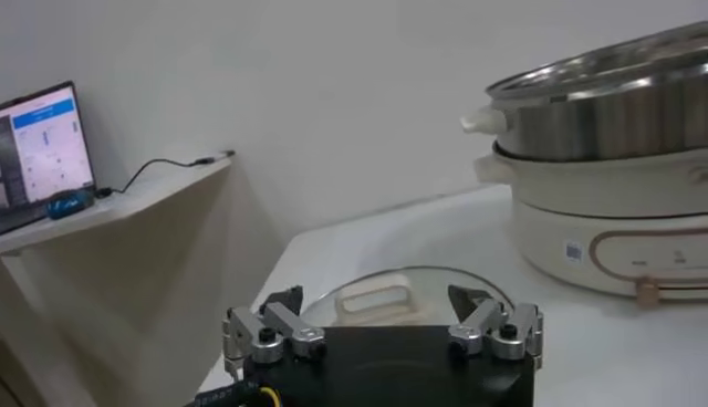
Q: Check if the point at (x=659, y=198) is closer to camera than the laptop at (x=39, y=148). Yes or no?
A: yes
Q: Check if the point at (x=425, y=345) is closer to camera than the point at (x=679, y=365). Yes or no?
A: yes
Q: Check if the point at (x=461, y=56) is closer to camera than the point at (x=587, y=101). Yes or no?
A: no
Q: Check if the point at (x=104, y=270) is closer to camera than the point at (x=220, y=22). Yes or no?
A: no
